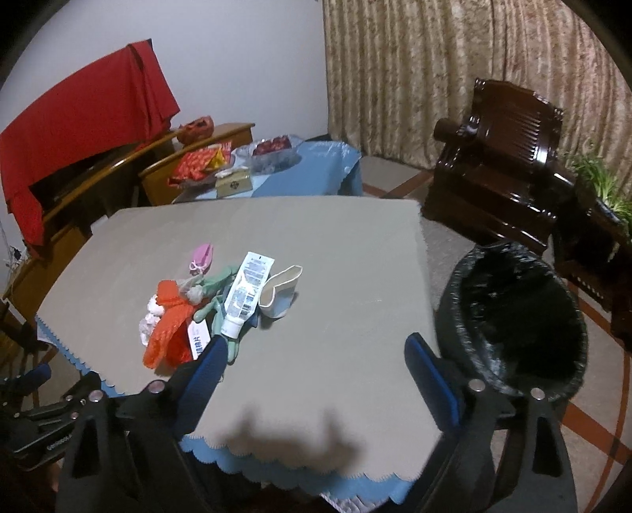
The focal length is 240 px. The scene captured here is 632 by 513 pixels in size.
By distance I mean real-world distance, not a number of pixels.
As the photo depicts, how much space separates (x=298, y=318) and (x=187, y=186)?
0.637 meters

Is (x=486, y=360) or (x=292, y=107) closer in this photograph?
(x=486, y=360)

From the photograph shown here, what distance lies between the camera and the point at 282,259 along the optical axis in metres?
0.487

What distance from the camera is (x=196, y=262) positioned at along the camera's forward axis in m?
0.468

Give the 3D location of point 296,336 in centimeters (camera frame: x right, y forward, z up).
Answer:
(-3.0, 36.1, -10.3)

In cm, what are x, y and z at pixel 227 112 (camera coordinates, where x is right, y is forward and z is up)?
(-72.6, 158.7, 128.7)

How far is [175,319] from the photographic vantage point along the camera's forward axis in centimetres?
29.9

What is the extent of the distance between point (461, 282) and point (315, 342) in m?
0.268

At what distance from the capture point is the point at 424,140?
1838mm

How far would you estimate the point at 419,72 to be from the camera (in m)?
1.423

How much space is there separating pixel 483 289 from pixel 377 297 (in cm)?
26.7

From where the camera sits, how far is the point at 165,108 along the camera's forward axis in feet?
3.164

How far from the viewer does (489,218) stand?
105.1 cm

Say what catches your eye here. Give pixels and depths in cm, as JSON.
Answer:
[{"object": "tube", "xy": [246, 291], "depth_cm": 35.5}, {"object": "black-lined trash bin", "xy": [513, 315], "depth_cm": 40.4}, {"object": "dark wooden chair", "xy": [502, 158], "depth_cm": 118.0}]

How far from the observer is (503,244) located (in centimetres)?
39.2

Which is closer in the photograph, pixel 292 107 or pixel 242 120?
pixel 242 120

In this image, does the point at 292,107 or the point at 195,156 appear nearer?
the point at 195,156

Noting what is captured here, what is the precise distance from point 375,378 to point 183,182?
0.799 metres
